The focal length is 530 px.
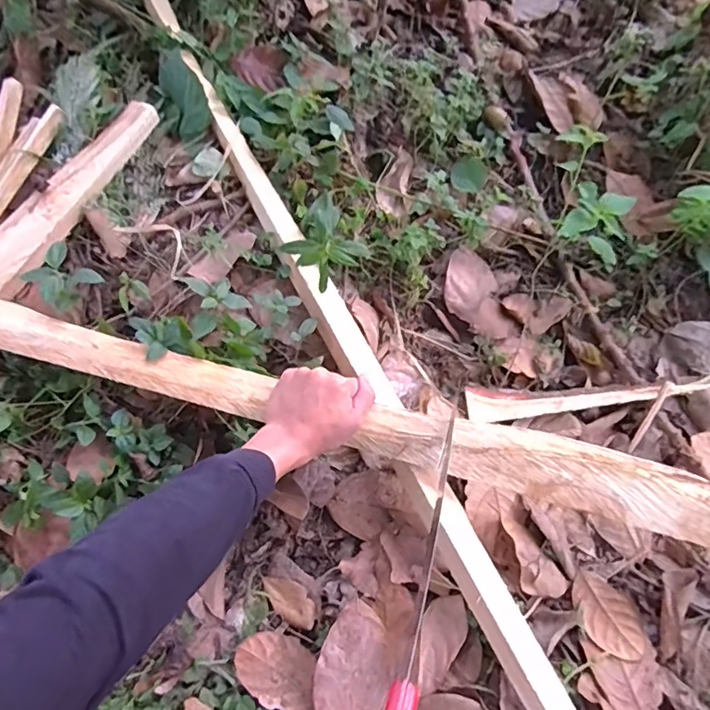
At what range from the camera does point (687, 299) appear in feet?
2.61

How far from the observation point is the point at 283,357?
0.67 meters

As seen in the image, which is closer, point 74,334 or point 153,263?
point 74,334

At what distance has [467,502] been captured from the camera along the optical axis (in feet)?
2.06

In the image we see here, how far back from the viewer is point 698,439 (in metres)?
0.71

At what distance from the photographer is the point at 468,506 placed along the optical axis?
0.63m

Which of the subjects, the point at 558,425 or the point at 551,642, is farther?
the point at 558,425

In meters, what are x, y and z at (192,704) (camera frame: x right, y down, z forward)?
(-0.169, 0.363, 0.496)

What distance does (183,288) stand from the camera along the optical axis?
2.192 feet

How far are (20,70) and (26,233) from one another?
0.826ft

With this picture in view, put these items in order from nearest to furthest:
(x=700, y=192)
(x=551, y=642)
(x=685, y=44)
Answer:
1. (x=551, y=642)
2. (x=700, y=192)
3. (x=685, y=44)

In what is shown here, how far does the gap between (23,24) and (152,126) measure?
0.705ft

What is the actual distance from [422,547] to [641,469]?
0.24 m

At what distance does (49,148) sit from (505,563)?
766 mm

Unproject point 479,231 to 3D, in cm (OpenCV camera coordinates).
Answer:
(15.8, -15.3, 71.6)

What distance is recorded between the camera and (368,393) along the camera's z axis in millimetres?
561

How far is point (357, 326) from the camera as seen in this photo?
650mm

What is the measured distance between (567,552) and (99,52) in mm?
880

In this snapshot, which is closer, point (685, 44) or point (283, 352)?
point (283, 352)

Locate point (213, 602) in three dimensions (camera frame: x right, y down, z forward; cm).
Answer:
(-16.1, 28.2, 55.8)

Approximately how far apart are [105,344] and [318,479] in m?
0.29

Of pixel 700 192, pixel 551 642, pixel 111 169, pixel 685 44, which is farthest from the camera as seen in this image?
pixel 685 44

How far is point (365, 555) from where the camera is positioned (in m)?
0.59
